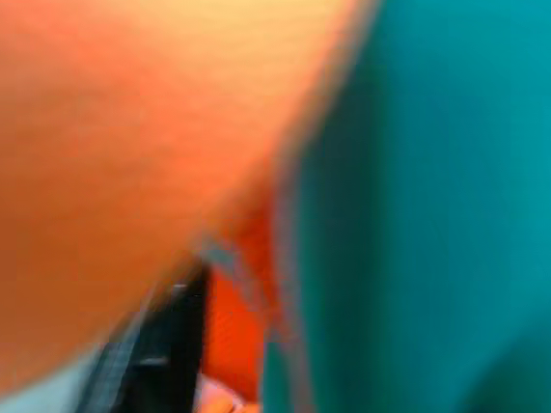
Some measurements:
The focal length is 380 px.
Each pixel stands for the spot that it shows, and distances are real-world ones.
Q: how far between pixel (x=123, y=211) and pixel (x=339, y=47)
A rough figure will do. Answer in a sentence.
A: Measured in 3D, the distance from pixel (x=123, y=211) to pixel (x=339, y=47) is 2 inches.
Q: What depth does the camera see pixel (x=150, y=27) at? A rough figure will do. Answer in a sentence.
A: The distance between the lens and pixel (x=150, y=27) is 3 inches.
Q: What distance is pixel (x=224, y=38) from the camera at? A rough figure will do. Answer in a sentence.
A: The z-distance from the camera to pixel (x=224, y=38) is 2 inches.
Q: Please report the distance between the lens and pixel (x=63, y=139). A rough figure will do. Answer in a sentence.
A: The camera sees pixel (x=63, y=139) at a depth of 3 inches.
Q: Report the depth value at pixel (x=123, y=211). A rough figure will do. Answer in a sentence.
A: The range from the camera to pixel (x=123, y=211) is 2 inches.
